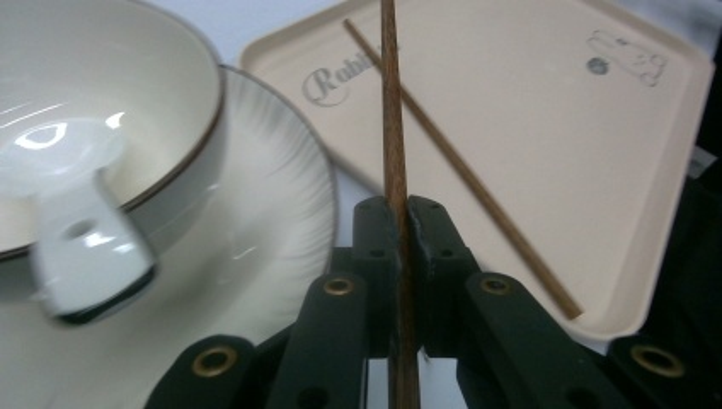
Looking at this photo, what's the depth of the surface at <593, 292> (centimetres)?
19.3 centimetres
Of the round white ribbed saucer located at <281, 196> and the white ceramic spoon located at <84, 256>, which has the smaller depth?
The white ceramic spoon
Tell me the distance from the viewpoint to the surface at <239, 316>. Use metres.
0.146 metres
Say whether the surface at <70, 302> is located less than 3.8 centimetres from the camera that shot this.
No
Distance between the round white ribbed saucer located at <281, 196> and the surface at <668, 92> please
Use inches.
14.1 inches
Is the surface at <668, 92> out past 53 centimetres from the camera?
No
